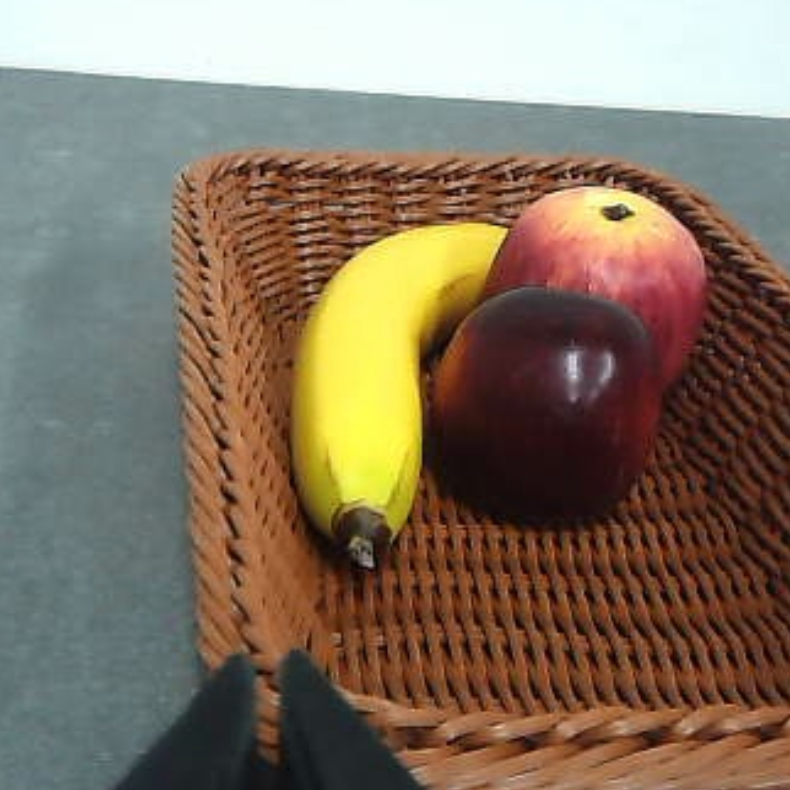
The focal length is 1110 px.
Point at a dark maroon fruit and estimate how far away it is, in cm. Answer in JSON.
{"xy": [545, 398], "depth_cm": 29.8}
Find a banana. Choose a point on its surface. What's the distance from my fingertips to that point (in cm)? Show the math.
Where the fingertips would meet: at (277, 686), depth ≈ 12.3 cm
Banana: at (366, 379), depth ≈ 31.2 cm
Ahead = object depth − fingertip depth = 31.2 − 12.3 = 18.9 cm
Right of the fingertips ≈ 2.7 cm
Down from the fingertips ≈ -4.1 cm
Straight-line distance = √(ahead² + right² + down²) = √(18.9² + 2.7² + (-4.1)²) = 19.5 cm
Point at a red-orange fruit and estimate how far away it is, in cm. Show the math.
Pixel: (604, 256)
Opposite edges: (519, 219), (703, 321)
Apparent size = √((703 − 519)² + (321 − 219)²) = 210 px
True size ≈ 6.6 cm
Depth = focal length × true size / apparent size = 1110 × 6.6 / 210 = 34.9 cm
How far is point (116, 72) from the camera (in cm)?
71.1
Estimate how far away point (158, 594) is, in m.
0.307
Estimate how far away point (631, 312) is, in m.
0.319
